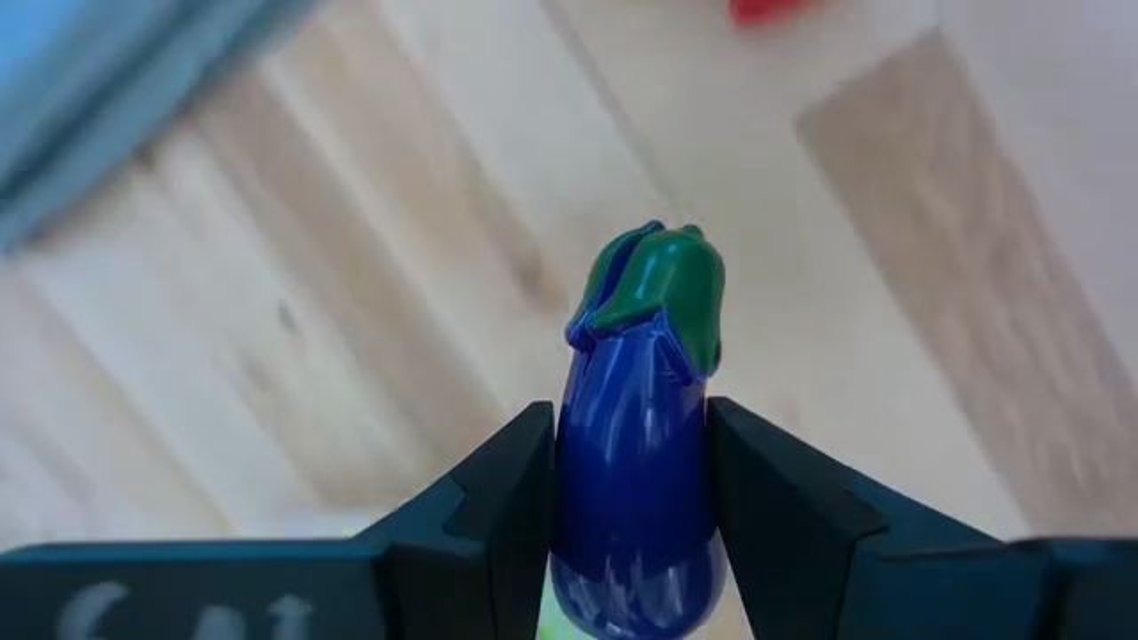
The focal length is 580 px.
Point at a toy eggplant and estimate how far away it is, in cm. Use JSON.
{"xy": [637, 566], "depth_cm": 9.2}
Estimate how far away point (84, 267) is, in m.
0.22
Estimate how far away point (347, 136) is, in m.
0.19
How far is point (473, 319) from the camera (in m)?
0.20
